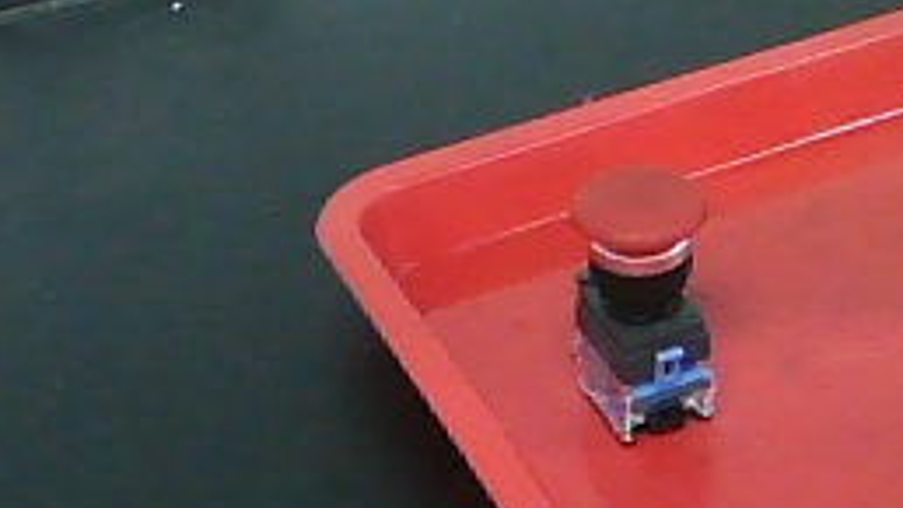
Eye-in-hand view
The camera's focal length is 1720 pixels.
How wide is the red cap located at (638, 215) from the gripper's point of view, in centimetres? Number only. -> 3.5
